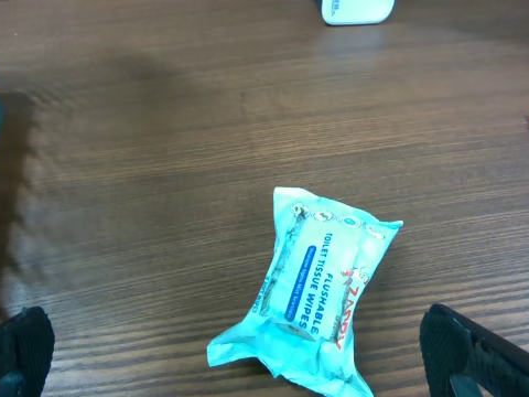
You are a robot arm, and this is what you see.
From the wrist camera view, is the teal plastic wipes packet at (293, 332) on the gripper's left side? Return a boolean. false
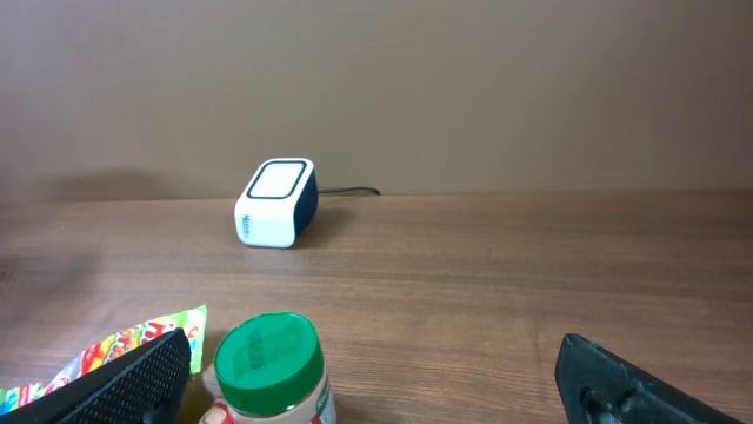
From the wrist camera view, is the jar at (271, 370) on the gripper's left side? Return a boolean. true
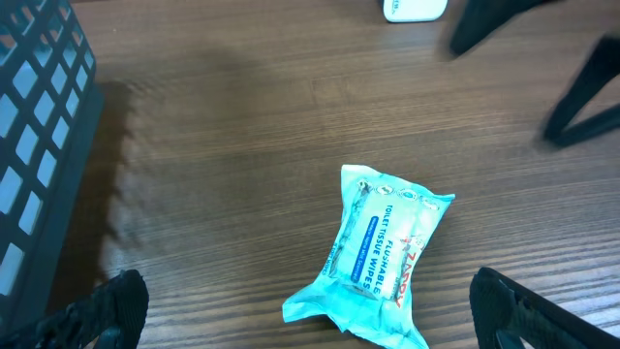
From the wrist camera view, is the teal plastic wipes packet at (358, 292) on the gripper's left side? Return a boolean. false
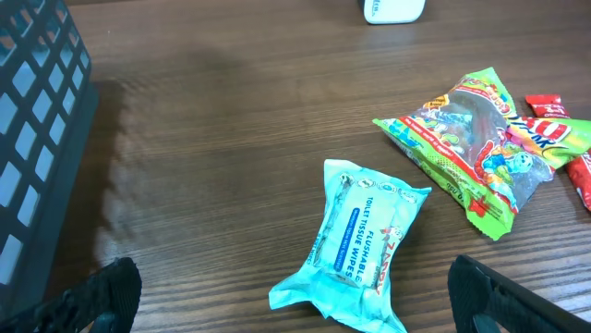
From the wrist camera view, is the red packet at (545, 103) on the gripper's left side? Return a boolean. false
